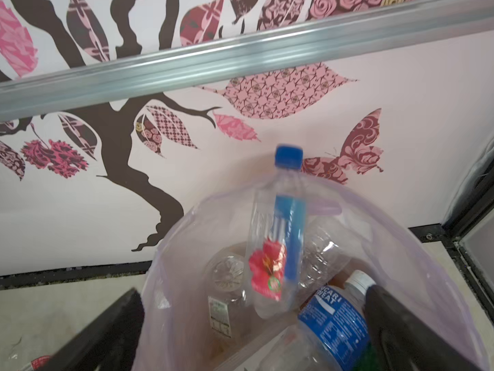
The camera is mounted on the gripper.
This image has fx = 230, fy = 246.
In gripper coordinates, the offset from the fingertips to the small bottle at pixel (318,351) is 2.5 inches right, 6.5 inches down and 2.7 inches forward.
The lateral correction needed for the blue-capped bottle at pixel (274,248) is to the right.
The approach depth from the fingertips to the blue-capped bottle at pixel (274,248) is about 4.4 inches.
